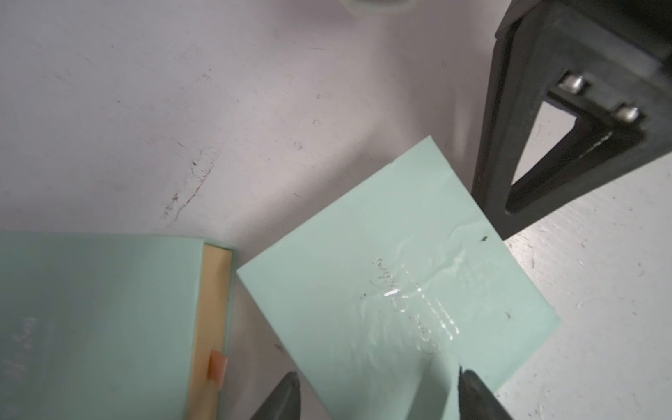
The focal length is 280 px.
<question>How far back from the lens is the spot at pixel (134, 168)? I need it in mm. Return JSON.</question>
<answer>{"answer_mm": 141}</answer>
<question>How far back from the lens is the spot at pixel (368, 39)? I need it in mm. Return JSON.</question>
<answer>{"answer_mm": 161}</answer>
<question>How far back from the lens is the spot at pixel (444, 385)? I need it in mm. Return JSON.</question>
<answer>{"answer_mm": 99}</answer>
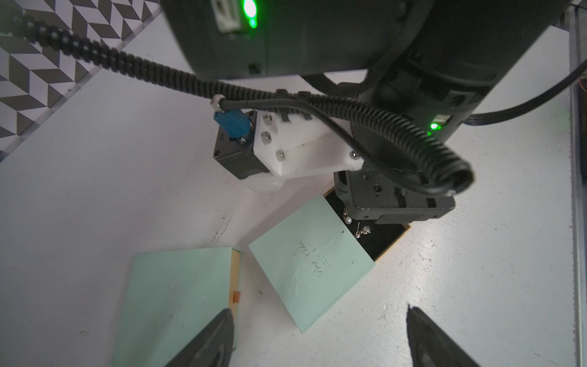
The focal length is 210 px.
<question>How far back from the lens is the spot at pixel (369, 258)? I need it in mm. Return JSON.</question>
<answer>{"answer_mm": 206}</answer>
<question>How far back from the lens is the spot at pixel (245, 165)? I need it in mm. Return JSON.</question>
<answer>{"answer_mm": 135}</answer>
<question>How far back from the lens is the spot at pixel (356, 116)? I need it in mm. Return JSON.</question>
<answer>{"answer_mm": 95}</answer>
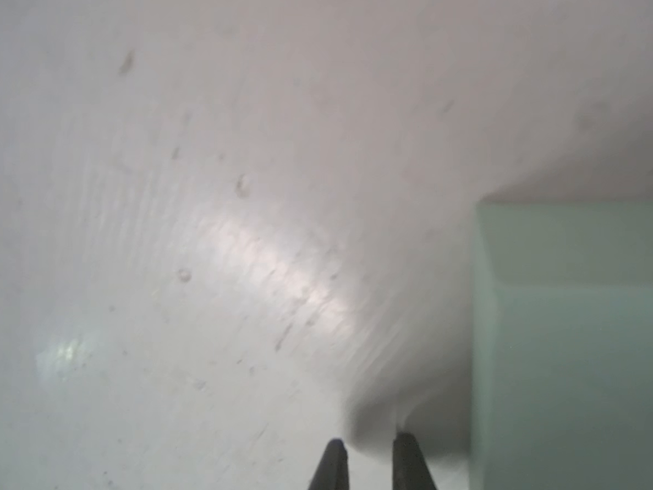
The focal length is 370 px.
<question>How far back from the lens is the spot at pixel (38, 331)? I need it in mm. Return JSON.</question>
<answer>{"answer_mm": 115}</answer>
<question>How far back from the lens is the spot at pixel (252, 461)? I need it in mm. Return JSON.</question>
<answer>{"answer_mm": 113}</answer>
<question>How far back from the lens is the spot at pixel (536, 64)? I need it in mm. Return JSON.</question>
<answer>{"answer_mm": 63}</answer>
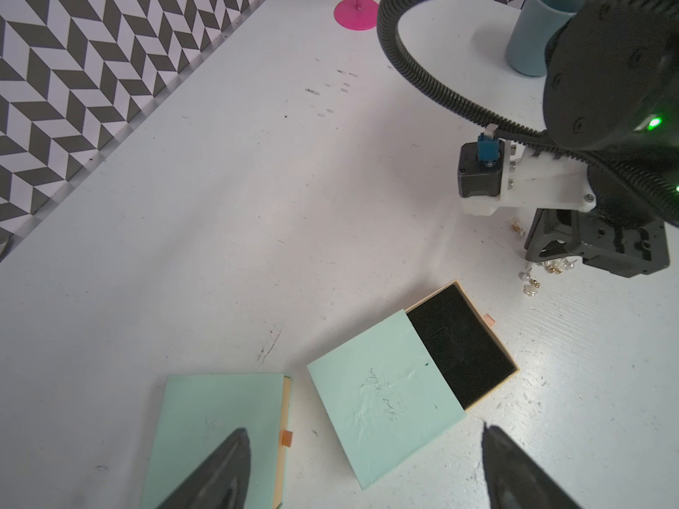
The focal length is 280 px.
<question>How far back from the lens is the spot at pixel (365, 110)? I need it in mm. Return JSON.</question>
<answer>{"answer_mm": 375}</answer>
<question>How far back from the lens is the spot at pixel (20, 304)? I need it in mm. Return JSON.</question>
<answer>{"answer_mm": 283}</answer>
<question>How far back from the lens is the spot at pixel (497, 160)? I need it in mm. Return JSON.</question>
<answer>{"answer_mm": 207}</answer>
